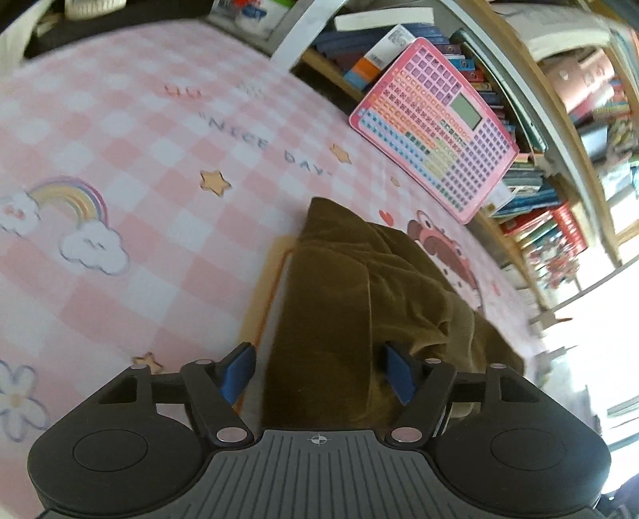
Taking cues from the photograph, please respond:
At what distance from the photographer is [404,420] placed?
65 millimetres

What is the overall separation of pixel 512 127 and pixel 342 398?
0.609 metres

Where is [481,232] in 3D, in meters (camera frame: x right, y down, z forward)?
(0.368, -0.101, 0.609)

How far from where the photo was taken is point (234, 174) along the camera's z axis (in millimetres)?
224

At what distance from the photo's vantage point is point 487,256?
577 millimetres

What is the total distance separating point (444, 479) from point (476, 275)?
0.491 meters

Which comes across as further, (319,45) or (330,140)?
(319,45)

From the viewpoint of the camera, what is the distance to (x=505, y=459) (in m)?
0.045

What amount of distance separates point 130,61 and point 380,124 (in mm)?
371

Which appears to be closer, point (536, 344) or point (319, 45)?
point (319, 45)

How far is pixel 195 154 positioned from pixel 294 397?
0.192 metres

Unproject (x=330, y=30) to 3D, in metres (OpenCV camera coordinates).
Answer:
(0.019, -0.443, 0.403)

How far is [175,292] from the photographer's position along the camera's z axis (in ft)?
0.502

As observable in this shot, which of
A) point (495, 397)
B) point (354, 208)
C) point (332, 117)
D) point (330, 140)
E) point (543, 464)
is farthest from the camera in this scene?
point (332, 117)

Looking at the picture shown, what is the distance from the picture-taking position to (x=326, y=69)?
41.9cm

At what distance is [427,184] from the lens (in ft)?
1.605

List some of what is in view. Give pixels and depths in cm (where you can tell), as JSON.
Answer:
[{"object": "olive-brown corduroy garment", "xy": [340, 288], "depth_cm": 15.3}, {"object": "bookshelves", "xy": [559, 119]}, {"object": "pink checked tablecloth", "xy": [119, 159], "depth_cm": 16.2}, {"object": "pink keyboard-style toy", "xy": [435, 132], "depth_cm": 44.3}]

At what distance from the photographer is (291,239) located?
229mm
